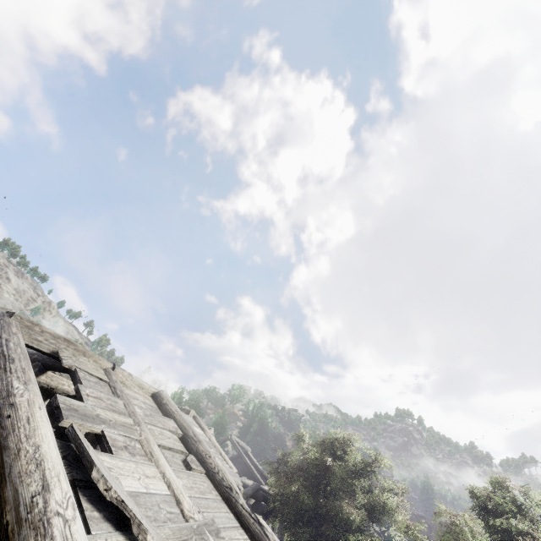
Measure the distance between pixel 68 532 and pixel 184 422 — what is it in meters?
5.38

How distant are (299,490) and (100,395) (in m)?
12.5

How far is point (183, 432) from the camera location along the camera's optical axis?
725cm

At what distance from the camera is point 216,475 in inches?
253

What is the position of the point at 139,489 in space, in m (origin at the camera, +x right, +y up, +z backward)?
(-1.95, -3.27, -4.03)

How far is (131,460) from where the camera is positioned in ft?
14.8

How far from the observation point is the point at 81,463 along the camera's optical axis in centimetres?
349

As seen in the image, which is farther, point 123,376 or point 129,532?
point 123,376

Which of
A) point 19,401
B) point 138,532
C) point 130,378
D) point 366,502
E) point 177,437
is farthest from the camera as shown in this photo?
point 366,502

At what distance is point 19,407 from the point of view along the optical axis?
352cm

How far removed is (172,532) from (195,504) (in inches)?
58.0

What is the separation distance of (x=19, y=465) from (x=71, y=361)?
324 centimetres

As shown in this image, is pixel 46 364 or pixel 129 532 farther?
pixel 46 364

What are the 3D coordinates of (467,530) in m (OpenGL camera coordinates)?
(6.12, -8.06, -8.39)

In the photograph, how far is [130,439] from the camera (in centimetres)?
510

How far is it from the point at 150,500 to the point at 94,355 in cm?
380

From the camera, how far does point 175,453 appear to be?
6.20m

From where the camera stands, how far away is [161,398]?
26.5 feet

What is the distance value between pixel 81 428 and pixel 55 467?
5.17 feet

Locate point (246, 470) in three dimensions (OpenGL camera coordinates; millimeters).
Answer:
(-2541, -21086, -28531)

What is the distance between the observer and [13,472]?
9.36ft

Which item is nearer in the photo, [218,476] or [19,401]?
[19,401]

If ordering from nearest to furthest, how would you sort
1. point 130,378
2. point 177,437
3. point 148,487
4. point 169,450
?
point 148,487 < point 169,450 < point 177,437 < point 130,378
